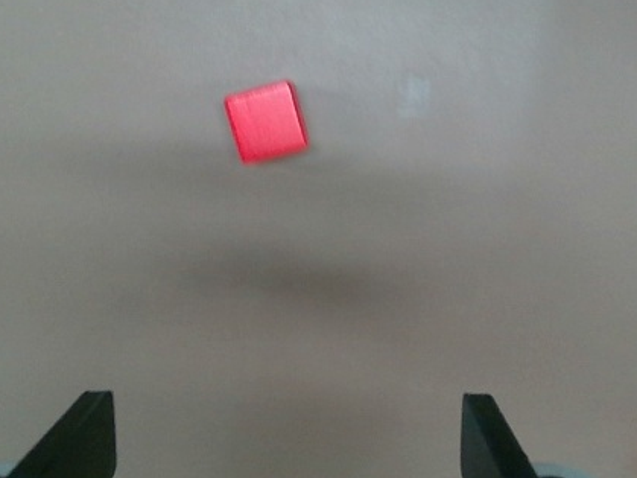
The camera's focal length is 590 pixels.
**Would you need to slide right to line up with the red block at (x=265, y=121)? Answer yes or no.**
no

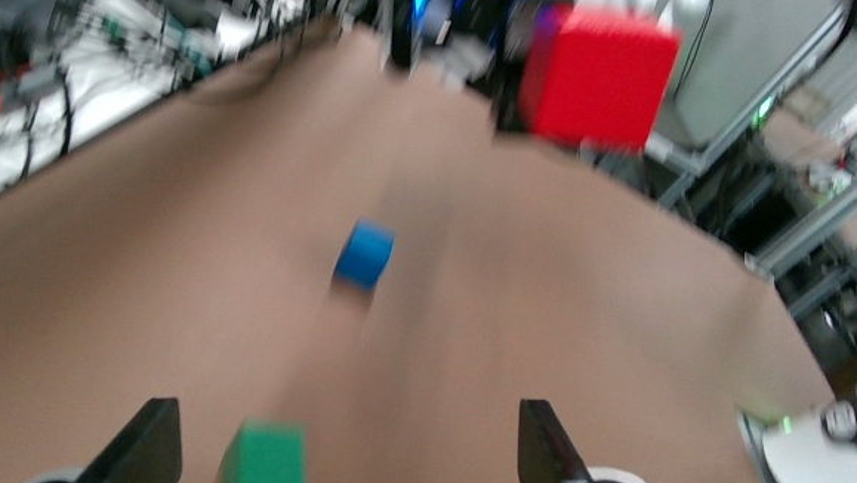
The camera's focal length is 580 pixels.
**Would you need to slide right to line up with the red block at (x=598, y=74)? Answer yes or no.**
yes

